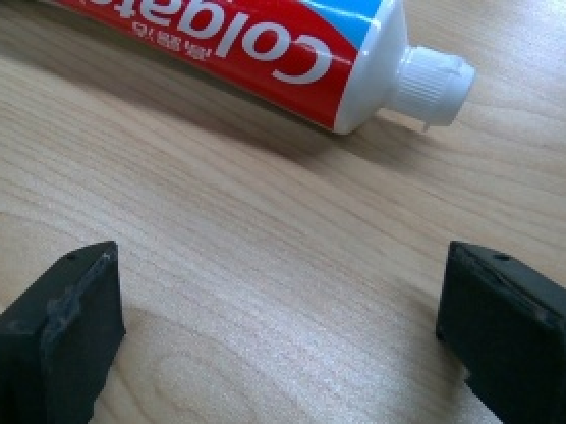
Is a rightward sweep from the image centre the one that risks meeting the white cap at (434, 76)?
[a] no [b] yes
b
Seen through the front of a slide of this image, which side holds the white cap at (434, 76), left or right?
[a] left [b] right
b
